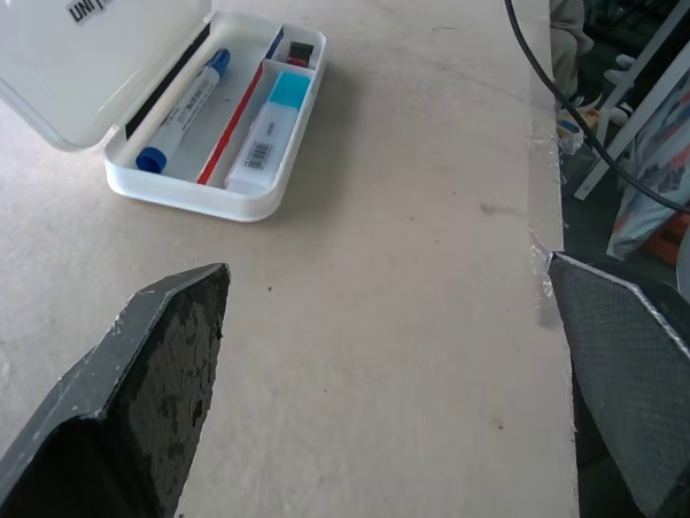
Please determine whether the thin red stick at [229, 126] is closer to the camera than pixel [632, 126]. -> yep
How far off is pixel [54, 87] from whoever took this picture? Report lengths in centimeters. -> about 20.5 centimeters
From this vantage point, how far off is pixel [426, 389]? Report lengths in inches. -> about 7.1 inches
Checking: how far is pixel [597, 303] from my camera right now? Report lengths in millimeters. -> about 82 millimeters
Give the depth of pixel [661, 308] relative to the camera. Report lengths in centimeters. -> about 6.8 centimeters
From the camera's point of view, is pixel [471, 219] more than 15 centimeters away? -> yep
